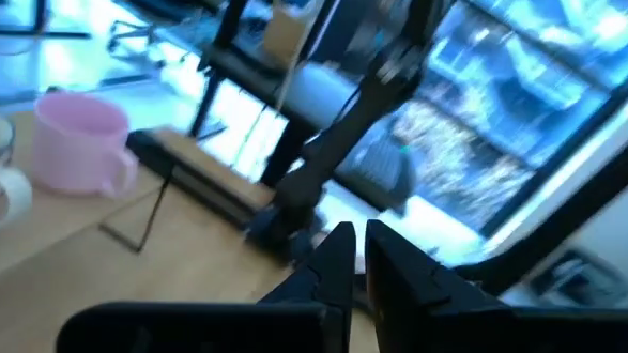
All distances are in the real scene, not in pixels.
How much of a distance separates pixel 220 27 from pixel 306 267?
1.026 meters

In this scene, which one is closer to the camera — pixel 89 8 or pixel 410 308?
pixel 410 308

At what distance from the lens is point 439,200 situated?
2732 millimetres

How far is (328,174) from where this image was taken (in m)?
0.621

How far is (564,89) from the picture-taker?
2.254 meters

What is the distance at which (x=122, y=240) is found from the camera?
54.5cm

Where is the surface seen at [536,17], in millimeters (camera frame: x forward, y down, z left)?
(2126, -1007, -1411)

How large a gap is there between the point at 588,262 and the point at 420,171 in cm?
139.7

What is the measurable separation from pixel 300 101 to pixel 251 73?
16.5cm

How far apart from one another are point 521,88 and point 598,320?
2727 millimetres

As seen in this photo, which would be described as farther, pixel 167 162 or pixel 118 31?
pixel 118 31

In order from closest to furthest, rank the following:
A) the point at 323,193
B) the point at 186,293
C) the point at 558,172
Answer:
1. the point at 186,293
2. the point at 323,193
3. the point at 558,172

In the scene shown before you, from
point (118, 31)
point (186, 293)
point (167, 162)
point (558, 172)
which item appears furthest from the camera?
point (118, 31)

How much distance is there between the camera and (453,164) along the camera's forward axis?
2575 mm

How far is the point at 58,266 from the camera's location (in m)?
0.469

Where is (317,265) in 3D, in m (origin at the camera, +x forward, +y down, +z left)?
(0.074, 0.019, -0.001)

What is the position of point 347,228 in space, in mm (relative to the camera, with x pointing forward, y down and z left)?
(99, 15, -10)

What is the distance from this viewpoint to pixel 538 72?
88.19 inches

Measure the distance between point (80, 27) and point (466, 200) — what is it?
326.5 centimetres

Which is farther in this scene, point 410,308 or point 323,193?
point 323,193

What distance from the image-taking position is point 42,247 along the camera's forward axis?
324 mm

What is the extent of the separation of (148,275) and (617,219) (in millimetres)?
2936

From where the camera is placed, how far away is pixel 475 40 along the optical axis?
2.222 metres
